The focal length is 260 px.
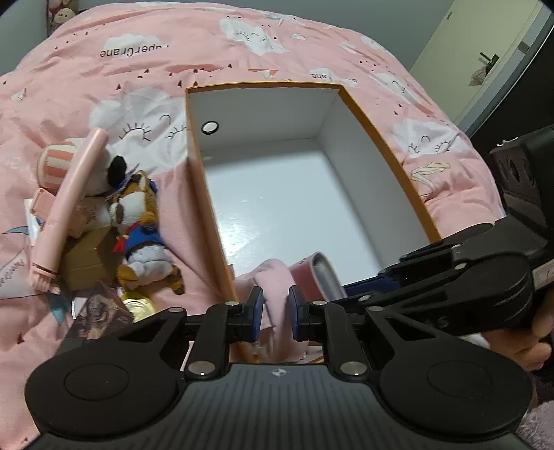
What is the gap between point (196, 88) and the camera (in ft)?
0.842

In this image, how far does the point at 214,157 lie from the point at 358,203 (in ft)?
0.729

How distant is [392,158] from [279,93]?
168mm

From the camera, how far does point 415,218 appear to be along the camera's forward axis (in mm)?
273

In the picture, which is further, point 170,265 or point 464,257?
point 170,265

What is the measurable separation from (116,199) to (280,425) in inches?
10.94

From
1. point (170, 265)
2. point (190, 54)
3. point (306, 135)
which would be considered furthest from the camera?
point (190, 54)

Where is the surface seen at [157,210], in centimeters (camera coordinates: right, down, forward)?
(-14.4, -2.3, 28.6)

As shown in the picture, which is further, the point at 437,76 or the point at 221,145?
the point at 437,76

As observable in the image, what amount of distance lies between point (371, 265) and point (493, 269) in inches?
9.59

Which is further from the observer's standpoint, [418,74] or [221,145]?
[418,74]

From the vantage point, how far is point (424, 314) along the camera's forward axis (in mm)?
102

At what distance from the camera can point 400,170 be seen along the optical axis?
10.96 inches

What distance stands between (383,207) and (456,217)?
0.118 m

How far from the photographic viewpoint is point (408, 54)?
6.297 feet

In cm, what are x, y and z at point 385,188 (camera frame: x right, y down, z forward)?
(13.8, -5.4, 30.9)

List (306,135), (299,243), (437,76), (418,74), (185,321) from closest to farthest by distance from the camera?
(185,321) < (299,243) < (306,135) < (437,76) < (418,74)

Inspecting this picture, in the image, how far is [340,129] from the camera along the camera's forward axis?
14.22 inches

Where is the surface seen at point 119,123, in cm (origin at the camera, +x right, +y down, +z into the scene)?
(-24.8, -16.8, 32.6)

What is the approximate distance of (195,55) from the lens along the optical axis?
482mm

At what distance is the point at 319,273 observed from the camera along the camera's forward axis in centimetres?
19.2

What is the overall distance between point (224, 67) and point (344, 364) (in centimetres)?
58.3

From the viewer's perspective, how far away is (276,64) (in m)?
0.613
